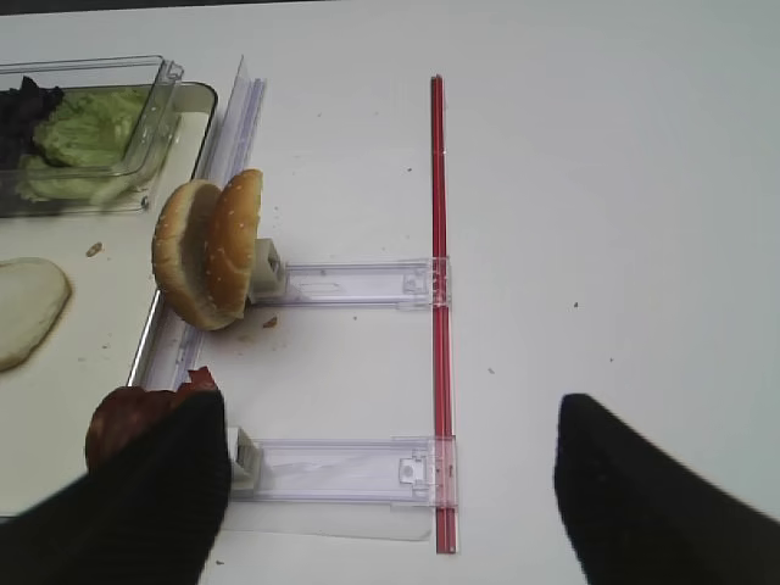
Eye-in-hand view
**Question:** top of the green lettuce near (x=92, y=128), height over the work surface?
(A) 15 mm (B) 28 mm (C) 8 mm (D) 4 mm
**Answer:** (B)

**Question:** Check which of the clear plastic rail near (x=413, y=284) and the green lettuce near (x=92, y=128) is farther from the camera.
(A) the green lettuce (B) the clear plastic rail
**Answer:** (A)

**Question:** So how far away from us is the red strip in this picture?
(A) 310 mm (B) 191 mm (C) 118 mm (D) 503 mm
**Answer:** (A)

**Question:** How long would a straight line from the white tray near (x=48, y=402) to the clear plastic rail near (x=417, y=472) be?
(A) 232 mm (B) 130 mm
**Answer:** (A)

